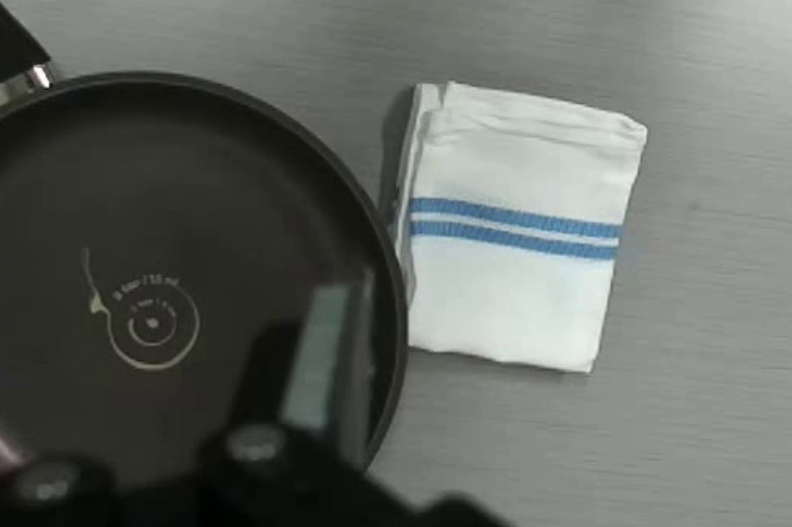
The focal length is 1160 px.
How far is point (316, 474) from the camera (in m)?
0.111
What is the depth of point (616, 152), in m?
0.720
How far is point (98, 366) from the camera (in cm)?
69.9
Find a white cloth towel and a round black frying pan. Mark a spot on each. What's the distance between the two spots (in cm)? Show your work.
White cloth towel: pixel (518, 160), depth ≈ 71.2 cm
Round black frying pan: pixel (125, 226), depth ≈ 69.5 cm
Difference in the image plane ≈ 24.0 cm
Depth difference = 71.2 − 69.5 = 1.7 cm
Straight-line distance = √(difference in the image plane² + depth difference²) = √(24.0² + 1.7²) = 24.1 cm
